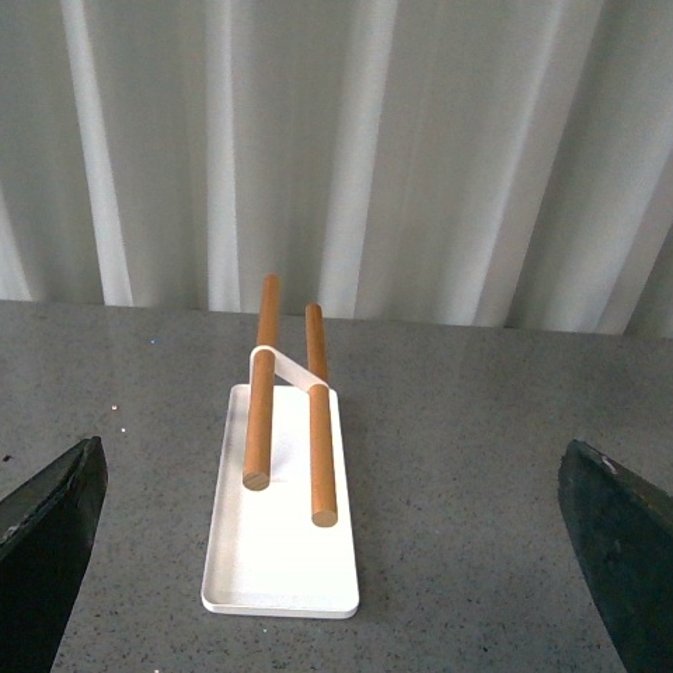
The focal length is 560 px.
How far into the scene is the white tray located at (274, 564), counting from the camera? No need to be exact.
39 cm.

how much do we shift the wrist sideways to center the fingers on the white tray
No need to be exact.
Left: 1 cm.

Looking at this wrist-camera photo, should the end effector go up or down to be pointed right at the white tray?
Down.

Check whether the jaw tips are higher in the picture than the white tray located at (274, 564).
Yes.

